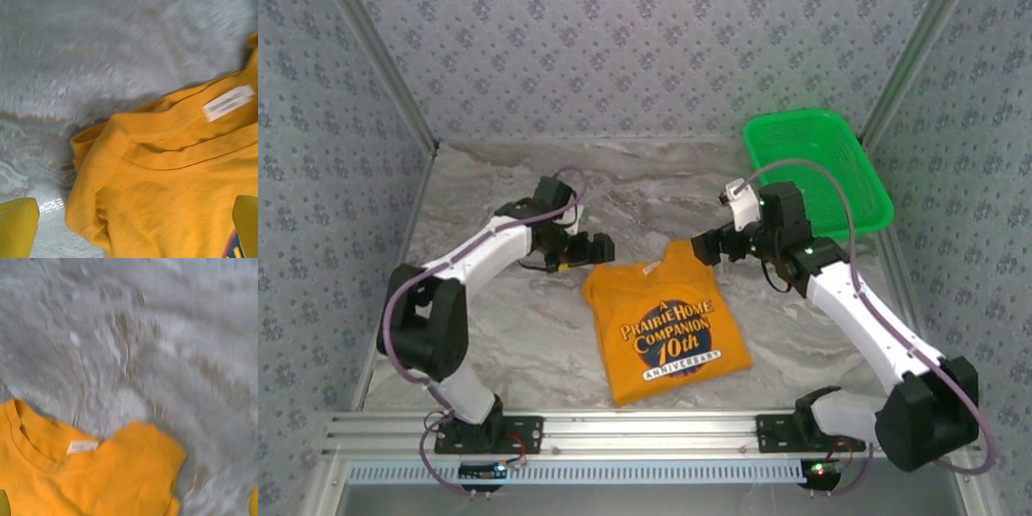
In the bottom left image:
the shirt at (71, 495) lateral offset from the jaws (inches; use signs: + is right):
-2
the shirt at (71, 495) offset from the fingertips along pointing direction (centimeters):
12
